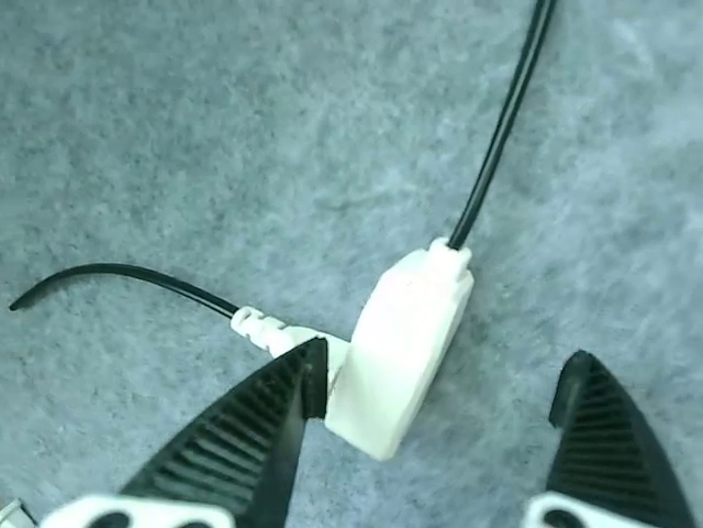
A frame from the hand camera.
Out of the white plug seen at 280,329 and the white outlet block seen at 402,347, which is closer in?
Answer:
Looks like the white outlet block.
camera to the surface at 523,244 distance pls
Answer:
12.5 centimeters or so.
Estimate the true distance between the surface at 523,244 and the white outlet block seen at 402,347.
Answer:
4.0 centimeters or so.
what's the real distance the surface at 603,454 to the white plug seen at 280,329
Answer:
Roughly 9.6 centimeters.
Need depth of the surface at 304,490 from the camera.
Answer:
Close to 17.7 centimeters.
